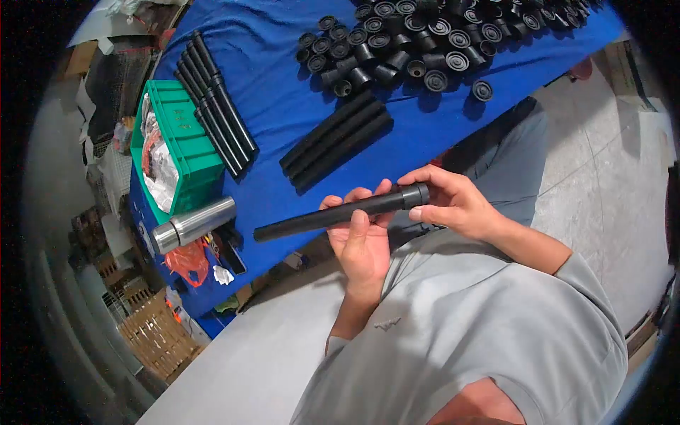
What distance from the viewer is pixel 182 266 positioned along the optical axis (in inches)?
21.02

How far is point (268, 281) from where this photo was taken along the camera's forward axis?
4.515ft

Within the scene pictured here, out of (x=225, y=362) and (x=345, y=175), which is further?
(x=225, y=362)

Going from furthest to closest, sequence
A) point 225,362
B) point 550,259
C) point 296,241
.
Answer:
point 225,362
point 296,241
point 550,259

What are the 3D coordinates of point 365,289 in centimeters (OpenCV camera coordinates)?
(1.9, 10.7, 30.2)

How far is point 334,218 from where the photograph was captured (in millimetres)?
293

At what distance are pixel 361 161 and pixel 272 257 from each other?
0.387m

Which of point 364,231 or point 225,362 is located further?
point 225,362

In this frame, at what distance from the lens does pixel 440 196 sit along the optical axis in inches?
11.11

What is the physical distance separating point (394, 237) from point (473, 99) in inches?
13.03

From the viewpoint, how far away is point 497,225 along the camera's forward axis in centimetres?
23.5

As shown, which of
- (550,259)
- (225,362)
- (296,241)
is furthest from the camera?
(225,362)

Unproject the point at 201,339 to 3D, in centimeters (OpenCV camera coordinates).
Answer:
(-114.8, 94.2, 113.9)

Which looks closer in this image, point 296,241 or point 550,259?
point 550,259

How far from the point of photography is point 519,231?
0.763ft

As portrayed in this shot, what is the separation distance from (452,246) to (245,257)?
0.539 meters

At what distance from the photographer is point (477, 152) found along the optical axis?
414mm

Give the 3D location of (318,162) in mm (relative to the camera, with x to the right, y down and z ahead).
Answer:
(-63, -97, 390)

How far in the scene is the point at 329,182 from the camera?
40.5 centimetres

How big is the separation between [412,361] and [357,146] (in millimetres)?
329

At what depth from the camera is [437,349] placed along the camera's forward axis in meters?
0.185

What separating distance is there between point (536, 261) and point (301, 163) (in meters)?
0.450

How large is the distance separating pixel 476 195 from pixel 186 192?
22.25 inches
